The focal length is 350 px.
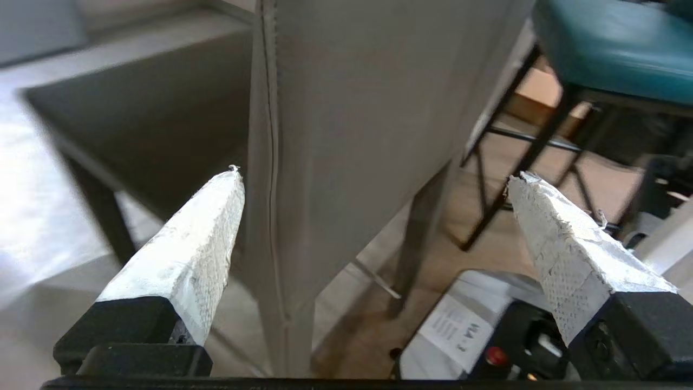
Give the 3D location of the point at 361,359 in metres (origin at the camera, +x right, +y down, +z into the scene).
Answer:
(0.035, 0.362, 0.793)

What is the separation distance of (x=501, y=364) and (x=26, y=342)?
946 millimetres

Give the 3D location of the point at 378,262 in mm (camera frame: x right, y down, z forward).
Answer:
(91, 179, 996)

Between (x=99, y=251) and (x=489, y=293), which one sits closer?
(x=489, y=293)

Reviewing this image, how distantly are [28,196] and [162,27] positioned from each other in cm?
125.1

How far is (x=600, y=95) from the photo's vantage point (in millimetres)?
643

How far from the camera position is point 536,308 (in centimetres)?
62.2

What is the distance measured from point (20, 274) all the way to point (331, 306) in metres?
0.768

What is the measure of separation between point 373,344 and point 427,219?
15.14 inches

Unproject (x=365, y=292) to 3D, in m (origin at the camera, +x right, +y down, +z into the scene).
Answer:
(0.050, 0.245, 0.921)

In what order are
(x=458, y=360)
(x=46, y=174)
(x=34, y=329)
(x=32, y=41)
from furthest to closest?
1. (x=32, y=41)
2. (x=46, y=174)
3. (x=34, y=329)
4. (x=458, y=360)

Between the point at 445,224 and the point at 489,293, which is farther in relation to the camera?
the point at 445,224

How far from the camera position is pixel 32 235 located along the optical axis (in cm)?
94.4

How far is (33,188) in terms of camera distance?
106.7 centimetres

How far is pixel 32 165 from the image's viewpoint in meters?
1.136

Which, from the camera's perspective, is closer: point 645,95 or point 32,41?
point 645,95

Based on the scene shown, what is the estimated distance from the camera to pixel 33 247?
91.6 cm

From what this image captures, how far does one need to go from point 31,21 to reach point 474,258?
1.895m

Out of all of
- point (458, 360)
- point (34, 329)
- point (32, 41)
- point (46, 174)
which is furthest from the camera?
point (32, 41)

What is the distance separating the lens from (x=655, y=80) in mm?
613

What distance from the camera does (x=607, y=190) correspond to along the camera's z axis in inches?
53.03

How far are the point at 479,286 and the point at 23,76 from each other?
1896mm

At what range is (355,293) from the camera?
0.916 m
